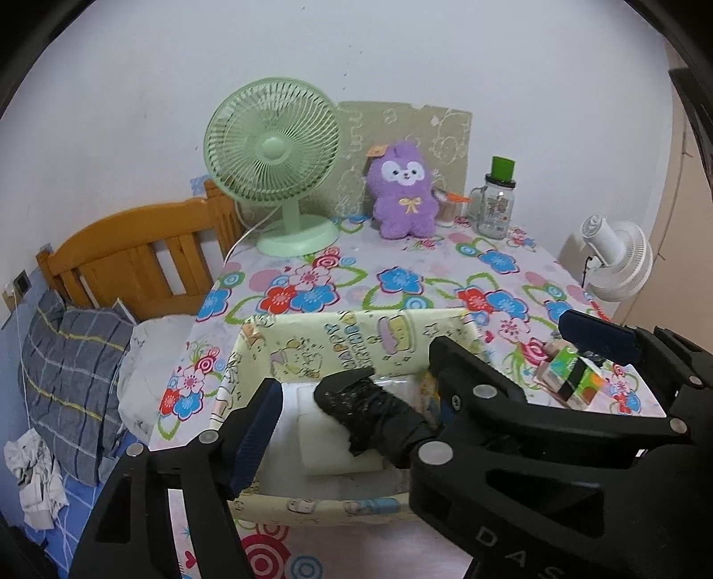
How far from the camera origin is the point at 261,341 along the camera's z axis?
0.23m

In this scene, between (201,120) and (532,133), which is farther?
(532,133)

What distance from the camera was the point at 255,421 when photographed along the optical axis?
84 mm

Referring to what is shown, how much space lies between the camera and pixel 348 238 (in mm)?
554

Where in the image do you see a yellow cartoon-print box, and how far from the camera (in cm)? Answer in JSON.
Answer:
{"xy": [357, 330], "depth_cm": 23.3}

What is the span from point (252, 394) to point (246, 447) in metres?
0.14

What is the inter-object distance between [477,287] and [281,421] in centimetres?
35.4

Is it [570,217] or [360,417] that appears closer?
[360,417]

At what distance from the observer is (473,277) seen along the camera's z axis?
44.1cm

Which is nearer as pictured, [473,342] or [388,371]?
[473,342]

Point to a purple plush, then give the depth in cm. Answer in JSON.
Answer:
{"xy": [403, 196], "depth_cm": 50.9}

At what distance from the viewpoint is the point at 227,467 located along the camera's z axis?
0.213 feet

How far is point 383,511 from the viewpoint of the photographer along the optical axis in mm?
112

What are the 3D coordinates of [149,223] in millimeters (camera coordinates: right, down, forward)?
(-553, -231, 540)

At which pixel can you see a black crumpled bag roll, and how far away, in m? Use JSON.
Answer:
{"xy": [379, 414], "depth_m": 0.189}

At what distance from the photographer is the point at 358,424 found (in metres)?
0.19

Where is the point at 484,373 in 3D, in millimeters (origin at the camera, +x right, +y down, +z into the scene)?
(40, 20, 80)

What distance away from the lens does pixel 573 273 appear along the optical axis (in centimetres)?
83.0

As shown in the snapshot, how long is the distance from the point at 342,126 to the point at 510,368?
570 millimetres

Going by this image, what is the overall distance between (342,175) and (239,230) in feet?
0.92
